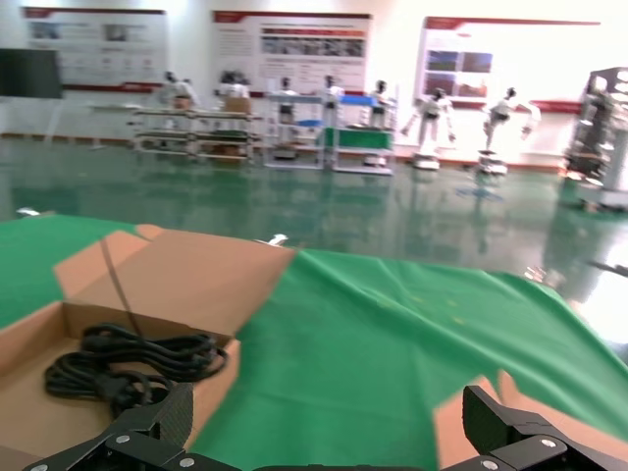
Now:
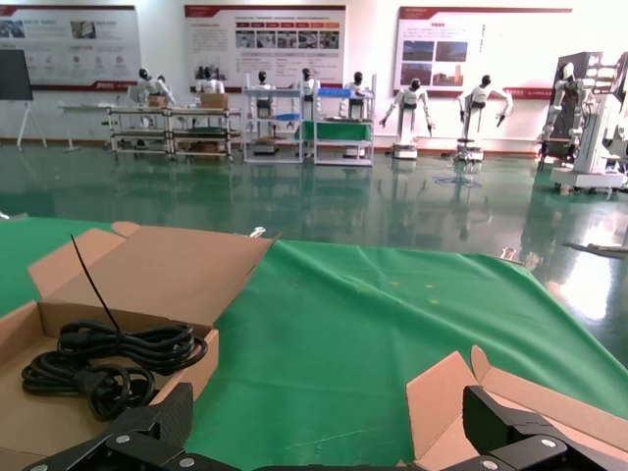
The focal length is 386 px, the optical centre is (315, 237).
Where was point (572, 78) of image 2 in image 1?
[601, 92]
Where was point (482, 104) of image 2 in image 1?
[506, 116]
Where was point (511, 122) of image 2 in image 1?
[536, 135]
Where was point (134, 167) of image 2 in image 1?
[157, 167]
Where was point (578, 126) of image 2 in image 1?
[605, 141]
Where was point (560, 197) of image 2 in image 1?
[585, 214]
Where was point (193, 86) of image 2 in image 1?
[217, 90]
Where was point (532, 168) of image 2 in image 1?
[555, 183]
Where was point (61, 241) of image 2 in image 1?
[86, 242]
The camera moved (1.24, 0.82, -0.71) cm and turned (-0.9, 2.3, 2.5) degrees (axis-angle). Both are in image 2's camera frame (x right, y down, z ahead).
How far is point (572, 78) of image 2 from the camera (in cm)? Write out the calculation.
Same point in image 1: (601, 92)
Lens distortion: small
Without the rotation = (601, 92) rotated by (0.9, -2.3, -2.5) degrees = (573, 77)
Disparity in x = 573 - 572 = 1 px, too small to triangulate
Depth: about 403.6 cm
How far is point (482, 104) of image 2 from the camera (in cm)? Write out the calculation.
Same point in image 1: (506, 116)
Lens distortion: small
Without the rotation = (506, 116) rotated by (0.9, -2.3, -2.5) degrees = (483, 104)
Disparity in x = 483 - 482 = 1 px, too small to triangulate
Depth: about 457.7 cm
